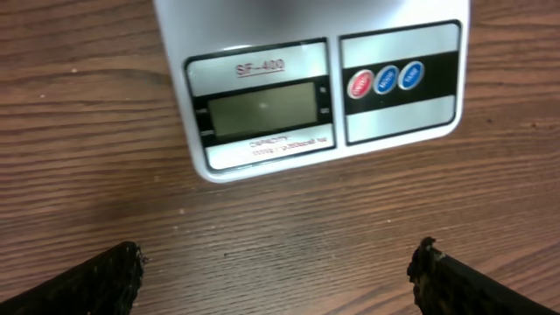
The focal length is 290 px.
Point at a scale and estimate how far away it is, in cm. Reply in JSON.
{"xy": [318, 81], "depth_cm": 14.1}
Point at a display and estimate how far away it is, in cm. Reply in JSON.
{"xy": [278, 108], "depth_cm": 14.1}
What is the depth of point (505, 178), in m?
0.197
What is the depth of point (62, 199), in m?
0.147
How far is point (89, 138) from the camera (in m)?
0.144
